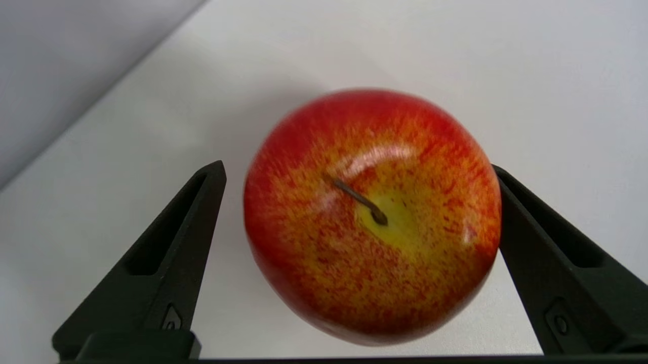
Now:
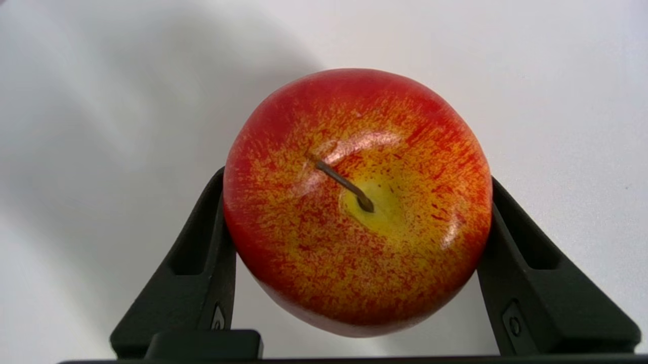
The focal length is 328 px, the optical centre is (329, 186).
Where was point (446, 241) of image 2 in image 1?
moved
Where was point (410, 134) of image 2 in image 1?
moved
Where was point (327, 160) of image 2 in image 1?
moved
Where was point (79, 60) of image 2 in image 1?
out of view
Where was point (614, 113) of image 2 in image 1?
out of view
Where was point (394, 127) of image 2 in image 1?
moved
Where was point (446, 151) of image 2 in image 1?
moved
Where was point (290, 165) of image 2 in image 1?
moved
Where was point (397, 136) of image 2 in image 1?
moved
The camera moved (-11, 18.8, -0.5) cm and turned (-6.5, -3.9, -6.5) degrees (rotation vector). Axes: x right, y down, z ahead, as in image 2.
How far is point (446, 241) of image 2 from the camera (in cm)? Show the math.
Same point in image 1: it moved, so can't triangulate
Estimated depth: about 7.8 cm
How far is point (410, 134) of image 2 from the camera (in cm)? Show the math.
Same point in image 1: it moved, so can't triangulate
Estimated depth: about 8.3 cm
